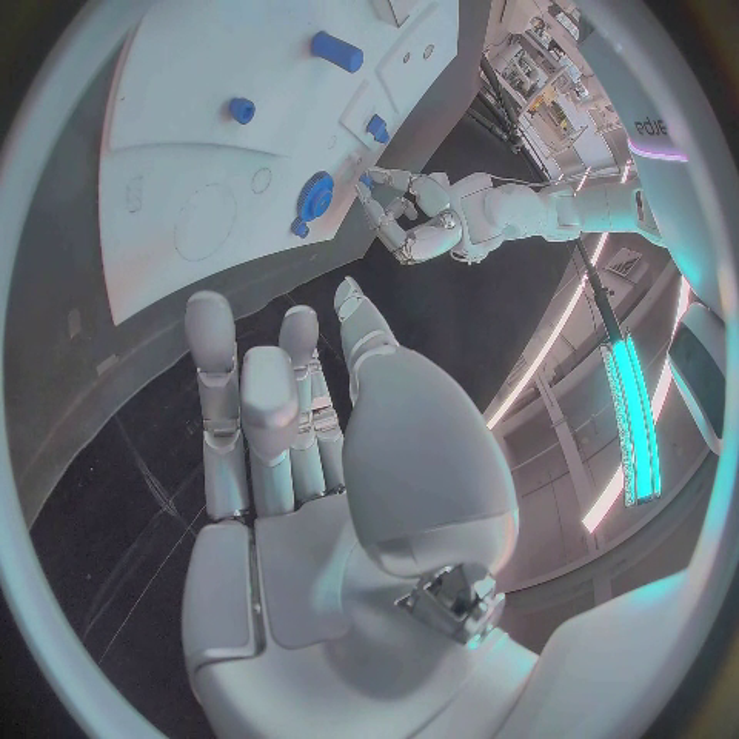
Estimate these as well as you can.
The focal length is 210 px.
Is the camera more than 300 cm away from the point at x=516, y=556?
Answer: No
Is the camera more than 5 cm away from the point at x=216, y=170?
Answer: Yes
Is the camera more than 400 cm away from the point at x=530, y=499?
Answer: No
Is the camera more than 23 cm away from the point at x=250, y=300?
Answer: Yes
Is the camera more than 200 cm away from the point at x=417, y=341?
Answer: No
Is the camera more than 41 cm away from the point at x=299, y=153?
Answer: No
